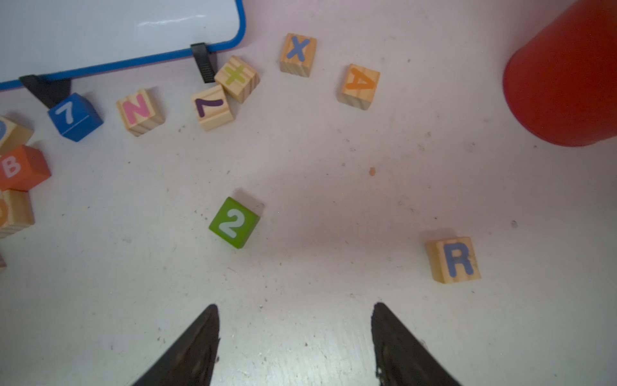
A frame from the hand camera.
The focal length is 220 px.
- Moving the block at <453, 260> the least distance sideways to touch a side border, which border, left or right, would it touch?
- Right.
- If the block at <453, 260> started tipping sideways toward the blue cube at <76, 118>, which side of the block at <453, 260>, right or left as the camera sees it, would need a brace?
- Left.
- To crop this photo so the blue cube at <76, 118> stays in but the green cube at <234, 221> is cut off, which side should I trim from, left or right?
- Right.
